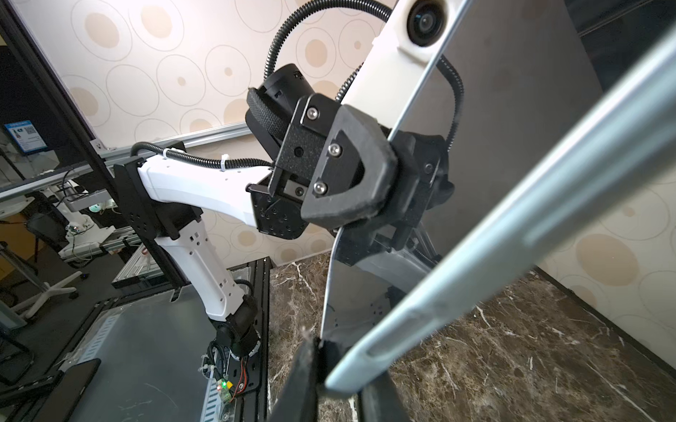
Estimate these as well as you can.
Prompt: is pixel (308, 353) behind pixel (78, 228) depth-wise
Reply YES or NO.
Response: NO

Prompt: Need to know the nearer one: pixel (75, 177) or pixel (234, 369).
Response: pixel (234, 369)

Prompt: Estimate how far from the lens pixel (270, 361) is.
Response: around 21.8 in

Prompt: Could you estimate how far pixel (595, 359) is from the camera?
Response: around 17.8 in

